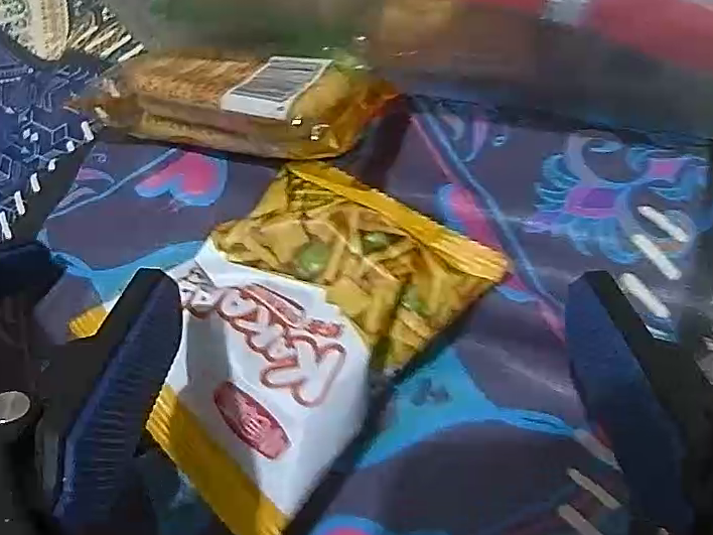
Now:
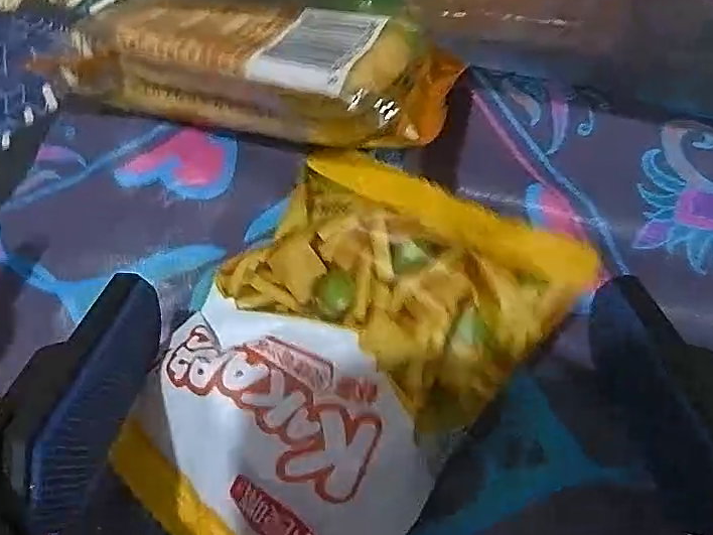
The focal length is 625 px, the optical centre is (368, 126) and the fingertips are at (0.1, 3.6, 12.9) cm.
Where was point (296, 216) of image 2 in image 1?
[278, 205]
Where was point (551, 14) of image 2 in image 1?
[464, 50]
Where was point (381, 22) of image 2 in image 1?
[325, 64]
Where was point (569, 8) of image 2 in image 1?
[476, 45]
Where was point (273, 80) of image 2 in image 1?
[238, 110]
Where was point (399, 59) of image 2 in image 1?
[337, 92]
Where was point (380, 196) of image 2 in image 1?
[345, 194]
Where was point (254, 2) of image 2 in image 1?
[238, 51]
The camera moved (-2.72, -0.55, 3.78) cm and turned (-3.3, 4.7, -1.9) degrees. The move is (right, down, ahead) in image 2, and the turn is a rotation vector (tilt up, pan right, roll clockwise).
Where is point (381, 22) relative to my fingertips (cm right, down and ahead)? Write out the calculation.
Match in image 1: (325, 64)
Lens distortion: small
Without the rotation = (325, 64) rotated by (3.3, -4.7, 1.9) degrees = (275, 24)
Shift in x = 275 - 381 = -106 px
Pixels from centre = 275 - 368 = -93 px
Depth = (focal length · move right - pixels from centre · move ahead) / shift = (625 · (-2.72) - (-93) · 3.78) / (-106) = (-1700 - (-351.54)) / (-106) = -1348.46 / (-106) = 12.7 cm
Right of the camera = (x - centre x) · depth / focal length = (381 - 368) · 12.7 / 625 = 0.3 cm
Down from the camera = (y - centre y) · depth / focal length = (22 - 126) · 12.7 / 625 = -2.1 cm
Offset = (right, down, depth) - fingertips = (0.3, -2.1, 12.7) - (0.1, 3.6, 12.9) = (0.2, -5.7, -0.2) cm
Would closing now pinch that exact spot? no
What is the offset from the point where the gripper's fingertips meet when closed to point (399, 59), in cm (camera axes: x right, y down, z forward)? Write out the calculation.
Match in image 1: (337, 92)
Lens distortion: small
Without the rotation = (337, 92) rotated by (3.3, -4.7, 1.9) degrees = (287, 53)
Shift in x = 287 - 399 = -112 px
Pixels from centre = 287 - 368 = -81 px
Depth = (focal length · move right - pixels from centre · move ahead) / shift = (625 · (-2.72) - (-81) · 3.78) / (-112) = (-1700 - (-306.18)) / (-112) = -1393.82 / (-112) = 12.4 cm
Right of the camera = (x - centre x) · depth / focal length = (399 - 368) · 12.4 / 625 = 0.6 cm
Down from the camera = (y - centre y) · depth / focal length = (59 - 126) · 12.4 / 625 = -1.3 cm
Offset = (right, down, depth) - fingertips = (0.6, -1.3, 12.4) - (0.1, 3.6, 12.9) = (0.5, -4.9, -0.5) cm
Would closing now pinch that exact spot? no
